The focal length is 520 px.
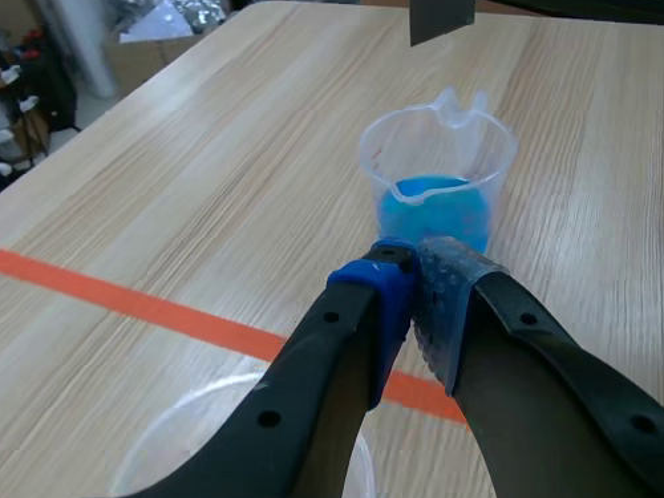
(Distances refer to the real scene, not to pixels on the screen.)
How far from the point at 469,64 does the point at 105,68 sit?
209.2cm

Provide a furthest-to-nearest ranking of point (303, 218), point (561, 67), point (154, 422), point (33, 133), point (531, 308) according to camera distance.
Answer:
point (33, 133) > point (561, 67) > point (303, 218) > point (154, 422) > point (531, 308)

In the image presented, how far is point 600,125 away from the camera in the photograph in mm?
467

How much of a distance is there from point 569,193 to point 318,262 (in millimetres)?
207

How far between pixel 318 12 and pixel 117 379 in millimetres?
592

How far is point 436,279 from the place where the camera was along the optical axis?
11.5 centimetres

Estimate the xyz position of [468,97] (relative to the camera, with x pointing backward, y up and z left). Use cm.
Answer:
(-52.8, 15.4, -13.9)

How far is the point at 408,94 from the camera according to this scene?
0.546 meters

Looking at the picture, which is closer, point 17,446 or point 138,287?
point 17,446

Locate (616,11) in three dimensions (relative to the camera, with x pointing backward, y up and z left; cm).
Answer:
(-70.2, 32.9, -39.2)

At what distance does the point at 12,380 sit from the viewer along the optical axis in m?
0.340

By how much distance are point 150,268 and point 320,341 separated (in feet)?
1.125

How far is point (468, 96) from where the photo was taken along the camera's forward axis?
0.530 m

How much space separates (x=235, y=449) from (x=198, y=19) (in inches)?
96.03

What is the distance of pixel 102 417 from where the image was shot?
1.025ft

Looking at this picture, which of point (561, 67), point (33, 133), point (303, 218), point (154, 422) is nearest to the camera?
point (154, 422)

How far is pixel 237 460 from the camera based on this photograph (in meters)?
0.062

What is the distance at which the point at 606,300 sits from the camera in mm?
326

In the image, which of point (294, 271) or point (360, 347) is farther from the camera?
point (294, 271)

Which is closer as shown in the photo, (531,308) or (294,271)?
(531,308)

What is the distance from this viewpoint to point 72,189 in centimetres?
48.9

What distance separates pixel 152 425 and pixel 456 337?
0.252m

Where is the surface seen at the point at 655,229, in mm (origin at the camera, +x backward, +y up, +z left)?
(-366, 15, -236)
